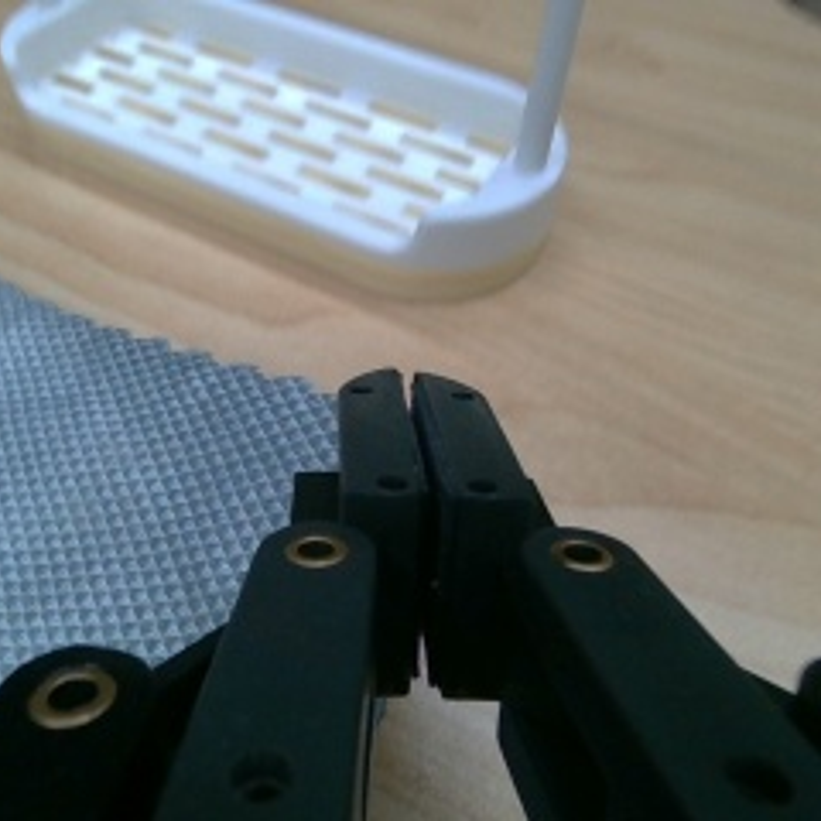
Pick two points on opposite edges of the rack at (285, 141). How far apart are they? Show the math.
Real size ≈ 13.1 cm
Edges: (80, 148), (569, 148)
Size in pixels = 569 - 80 = 489 px
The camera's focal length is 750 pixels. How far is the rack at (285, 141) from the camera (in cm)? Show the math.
Distance = focal length × real size / size in pixels = 750 × 13.1 / 489 = 20.1 cm
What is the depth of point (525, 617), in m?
0.07
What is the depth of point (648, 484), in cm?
14.9
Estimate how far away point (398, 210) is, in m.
0.18
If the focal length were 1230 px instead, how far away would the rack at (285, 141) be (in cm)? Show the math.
Distance = focal length × real size / size in pixels = 1230 × 13.1 / 489 = 33.0 cm
